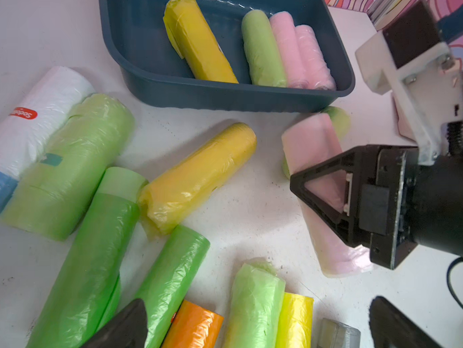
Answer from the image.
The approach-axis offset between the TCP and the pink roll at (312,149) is 130 millimeters.
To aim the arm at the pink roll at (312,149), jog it 50 millimeters to the right and 22 millimeters up.
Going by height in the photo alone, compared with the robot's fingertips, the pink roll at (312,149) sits higher.
